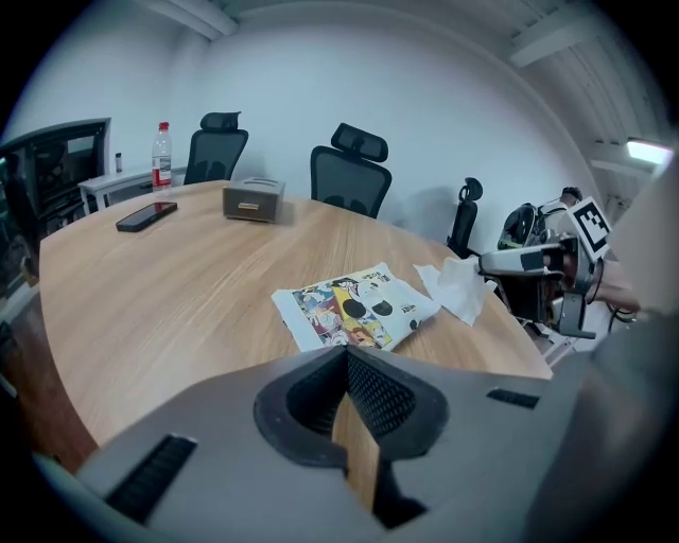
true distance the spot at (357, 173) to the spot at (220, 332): 40.6 in
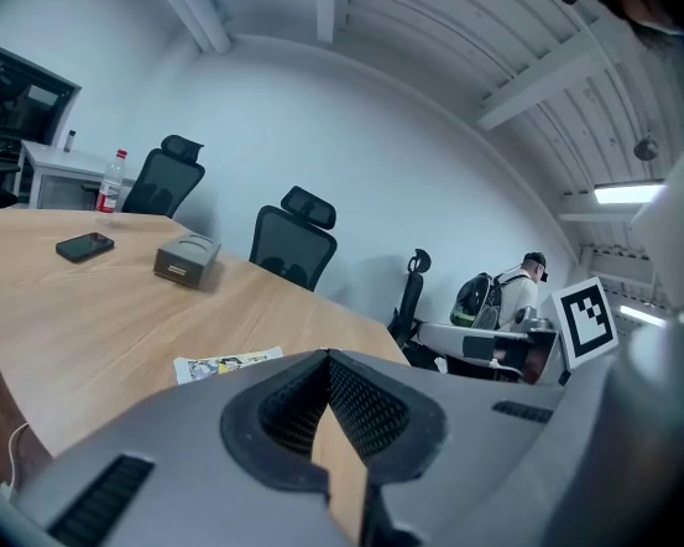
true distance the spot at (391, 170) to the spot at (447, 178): 22.9 in
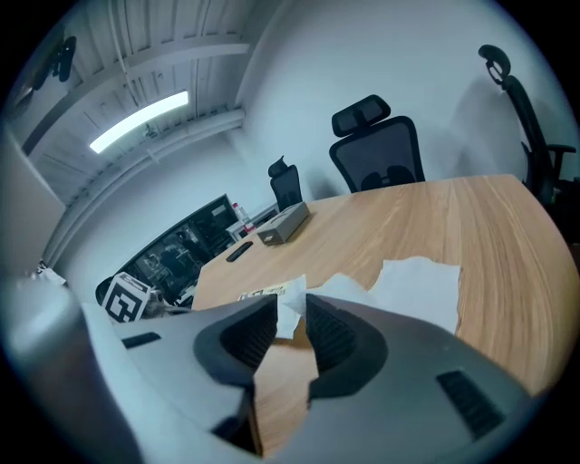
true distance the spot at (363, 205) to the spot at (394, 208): 5.0 in
